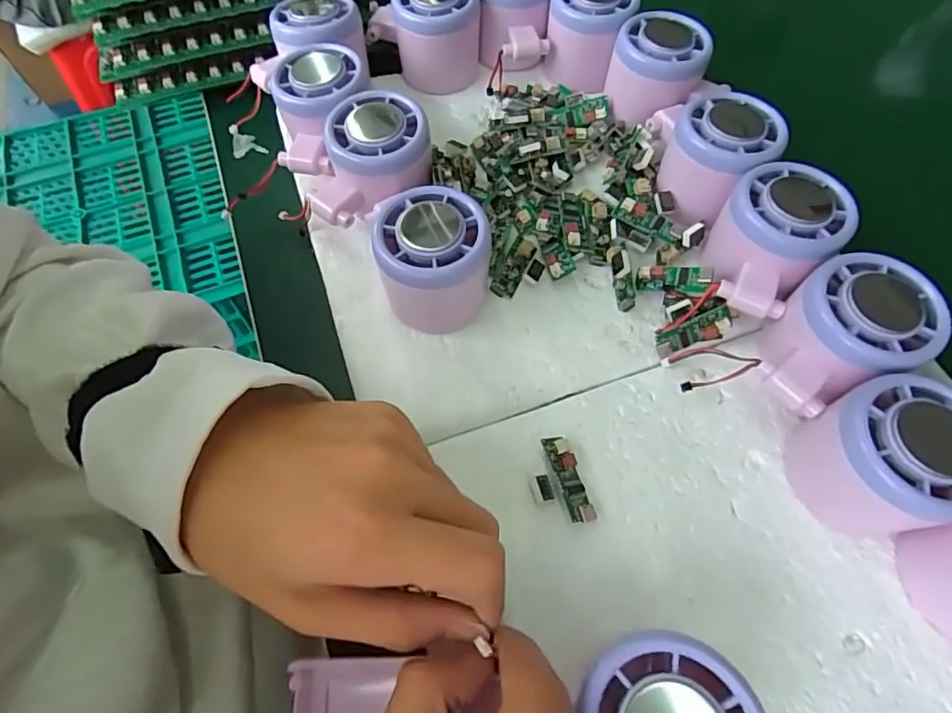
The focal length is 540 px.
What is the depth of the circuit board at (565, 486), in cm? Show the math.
Edges: (543, 439), (574, 523)
Actual span ≈ 4.1 cm
Span in the image = √((574 − 543)² + (523 − 439)²) = 90 px
Distance = focal length × actual span / span in the image = 540 × 4.1 / 90 = 24.6 cm
